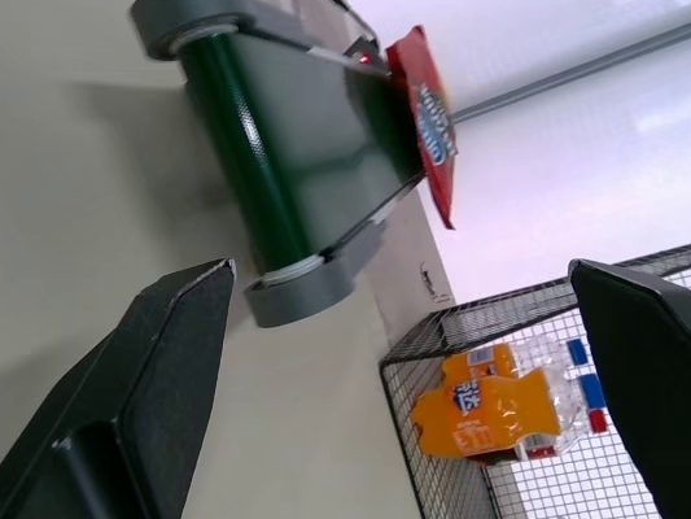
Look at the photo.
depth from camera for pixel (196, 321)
8 centimetres
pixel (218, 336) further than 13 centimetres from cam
No
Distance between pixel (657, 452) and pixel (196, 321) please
7 centimetres
